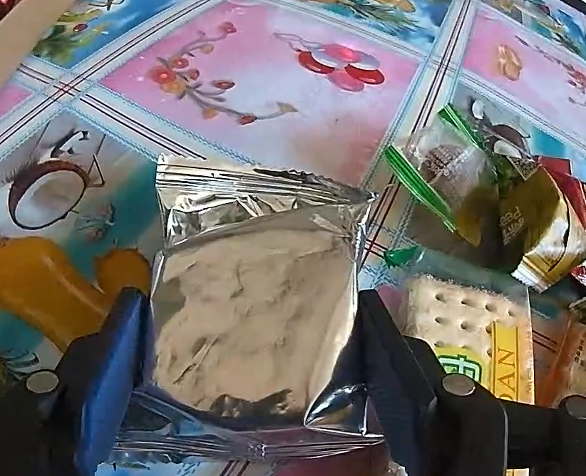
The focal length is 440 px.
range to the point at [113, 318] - 95mm
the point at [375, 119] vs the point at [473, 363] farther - the point at [375, 119]
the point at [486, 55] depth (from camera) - 260mm
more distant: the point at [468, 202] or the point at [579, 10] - the point at [579, 10]
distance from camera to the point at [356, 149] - 183mm
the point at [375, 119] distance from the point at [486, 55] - 132mm
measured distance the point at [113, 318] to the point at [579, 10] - 579mm
